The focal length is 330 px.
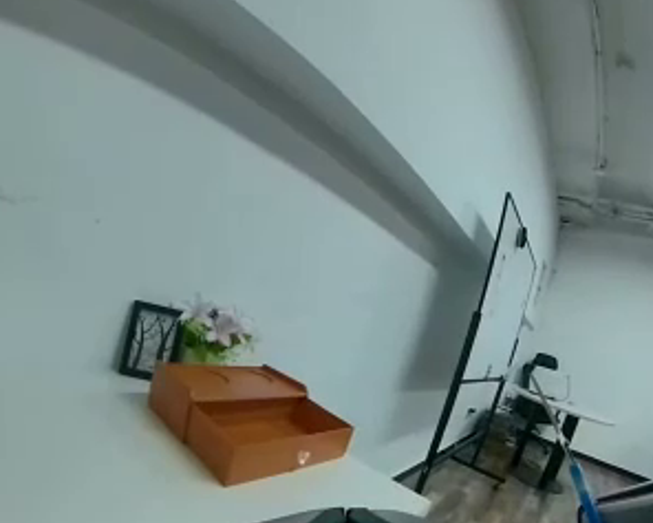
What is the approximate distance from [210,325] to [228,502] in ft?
1.326

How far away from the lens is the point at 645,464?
3.054 m

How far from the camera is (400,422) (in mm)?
1872

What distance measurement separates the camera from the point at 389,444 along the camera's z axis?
5.921 ft

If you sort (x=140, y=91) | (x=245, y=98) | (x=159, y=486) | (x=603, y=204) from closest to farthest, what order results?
(x=159, y=486) < (x=140, y=91) < (x=245, y=98) < (x=603, y=204)

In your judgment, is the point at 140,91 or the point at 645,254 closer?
the point at 140,91

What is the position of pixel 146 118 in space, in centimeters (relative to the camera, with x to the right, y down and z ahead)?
(-38.5, -32.7, 69.2)

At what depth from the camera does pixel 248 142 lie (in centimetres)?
89.9

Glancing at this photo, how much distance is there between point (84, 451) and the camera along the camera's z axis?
1.135 feet

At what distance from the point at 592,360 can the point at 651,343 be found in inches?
38.67

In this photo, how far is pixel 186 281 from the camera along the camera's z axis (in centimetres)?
80.2

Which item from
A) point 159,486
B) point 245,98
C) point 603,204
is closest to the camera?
point 159,486

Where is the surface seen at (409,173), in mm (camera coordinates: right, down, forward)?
(299, -333, 1239)

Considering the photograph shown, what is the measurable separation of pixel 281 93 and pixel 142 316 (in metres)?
0.701

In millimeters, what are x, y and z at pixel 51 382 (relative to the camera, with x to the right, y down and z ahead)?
(-538, 201, 515)

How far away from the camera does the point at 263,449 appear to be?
1.333 feet

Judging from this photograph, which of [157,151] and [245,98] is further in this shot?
[245,98]

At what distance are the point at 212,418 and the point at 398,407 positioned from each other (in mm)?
1553

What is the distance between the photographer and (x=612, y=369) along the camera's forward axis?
12.731 feet

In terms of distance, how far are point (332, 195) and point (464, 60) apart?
99.0 centimetres

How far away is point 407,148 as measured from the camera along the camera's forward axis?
3.768ft

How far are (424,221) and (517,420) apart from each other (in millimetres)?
3231

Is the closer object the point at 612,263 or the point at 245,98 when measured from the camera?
the point at 245,98
